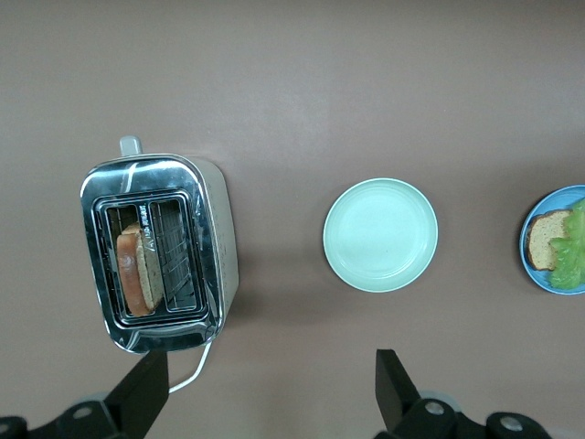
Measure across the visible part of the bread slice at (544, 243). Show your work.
Physical size ~ 10.4 cm
Edges: (538, 269), (552, 212)
Size in pixels = sqrt((552 - 538)**2 + (269 - 212)**2) = 59 px
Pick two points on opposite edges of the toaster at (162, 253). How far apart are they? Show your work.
Physical size ~ 24.7 cm
Edges: (146, 153), (179, 349)
Size in pixels = sqrt((179 - 146)**2 + (349 - 153)**2) = 199 px
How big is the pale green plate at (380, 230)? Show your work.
Physical size ~ 19.8 cm
Edges: (380, 178), (380, 292)
Size in pixels = 292 - 178 = 114 px
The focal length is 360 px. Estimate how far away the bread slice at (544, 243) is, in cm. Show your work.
Depth = focal length * physical size / size in pixels = 360 * 10.4 / 59 = 63.5 cm
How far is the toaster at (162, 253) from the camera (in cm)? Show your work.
Depth = focal length * physical size / size in pixels = 360 * 24.7 / 199 = 44.7 cm
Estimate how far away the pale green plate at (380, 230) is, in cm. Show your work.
Depth = focal length * physical size / size in pixels = 360 * 19.8 / 114 = 62.5 cm
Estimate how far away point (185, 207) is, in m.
0.42
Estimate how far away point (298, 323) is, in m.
0.64
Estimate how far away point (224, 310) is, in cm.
45.8
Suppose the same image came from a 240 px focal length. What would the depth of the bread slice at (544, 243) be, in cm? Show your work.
Depth = focal length * physical size / size in pixels = 240 * 10.4 / 59 = 42.3 cm
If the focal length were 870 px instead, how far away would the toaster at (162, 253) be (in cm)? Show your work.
Depth = focal length * physical size / size in pixels = 870 * 24.7 / 199 = 108.0 cm
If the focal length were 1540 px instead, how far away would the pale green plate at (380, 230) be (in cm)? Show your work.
Depth = focal length * physical size / size in pixels = 1540 * 19.8 / 114 = 267.5 cm
